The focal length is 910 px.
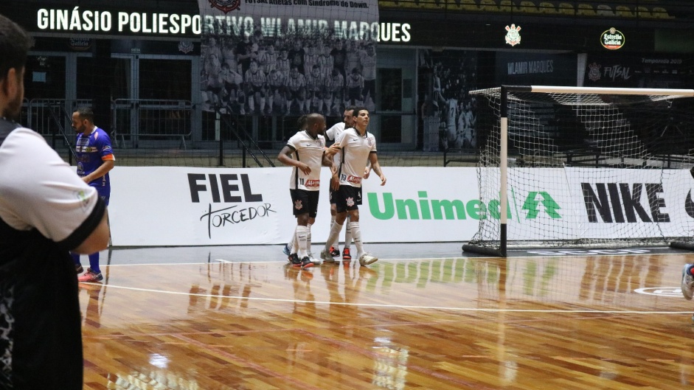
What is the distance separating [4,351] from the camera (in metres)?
2.32

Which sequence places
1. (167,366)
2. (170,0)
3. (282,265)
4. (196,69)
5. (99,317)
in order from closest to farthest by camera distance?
(167,366), (99,317), (282,265), (170,0), (196,69)

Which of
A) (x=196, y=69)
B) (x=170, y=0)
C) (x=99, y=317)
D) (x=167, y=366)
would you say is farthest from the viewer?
(x=196, y=69)

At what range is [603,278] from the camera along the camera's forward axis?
10.9 metres

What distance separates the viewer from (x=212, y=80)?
59.9ft

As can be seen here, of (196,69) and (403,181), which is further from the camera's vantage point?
(196,69)

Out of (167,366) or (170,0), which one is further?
(170,0)

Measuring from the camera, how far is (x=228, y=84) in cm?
1842

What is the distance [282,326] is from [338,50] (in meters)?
12.2

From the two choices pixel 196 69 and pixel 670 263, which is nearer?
pixel 670 263

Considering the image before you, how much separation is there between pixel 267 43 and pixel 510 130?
5.83 m

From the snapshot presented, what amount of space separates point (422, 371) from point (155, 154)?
14066 mm

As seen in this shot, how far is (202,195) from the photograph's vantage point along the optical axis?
44.7ft

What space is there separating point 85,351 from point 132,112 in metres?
15.3

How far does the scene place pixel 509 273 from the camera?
1123 centimetres

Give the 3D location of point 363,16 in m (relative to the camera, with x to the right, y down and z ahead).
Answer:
(0.34, -3.74, 18.98)

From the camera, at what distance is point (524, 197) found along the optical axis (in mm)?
14688

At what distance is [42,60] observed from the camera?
23375 mm

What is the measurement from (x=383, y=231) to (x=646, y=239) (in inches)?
170

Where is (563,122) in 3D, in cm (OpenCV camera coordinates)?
(533, -180, 2234)

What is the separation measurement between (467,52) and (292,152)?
14.7 metres

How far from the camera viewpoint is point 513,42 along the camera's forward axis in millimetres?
22766

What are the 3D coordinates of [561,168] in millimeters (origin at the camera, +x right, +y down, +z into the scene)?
(3532, -437, 14914)
